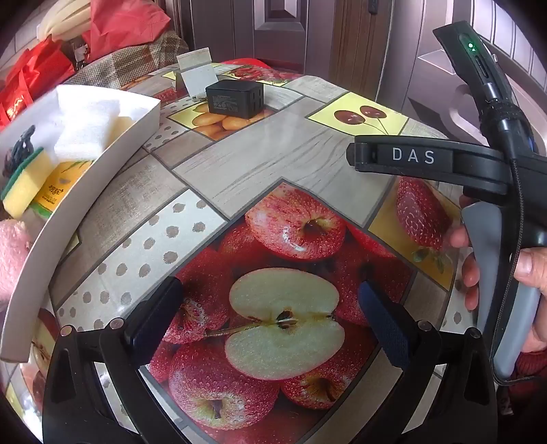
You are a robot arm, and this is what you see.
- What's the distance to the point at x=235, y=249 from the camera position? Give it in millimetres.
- roughly 125 mm
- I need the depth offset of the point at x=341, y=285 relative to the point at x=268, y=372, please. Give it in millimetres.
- roughly 27 mm
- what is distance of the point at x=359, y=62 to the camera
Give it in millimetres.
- roughly 306 mm
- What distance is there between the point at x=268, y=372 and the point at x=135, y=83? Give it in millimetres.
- roughly 622 mm
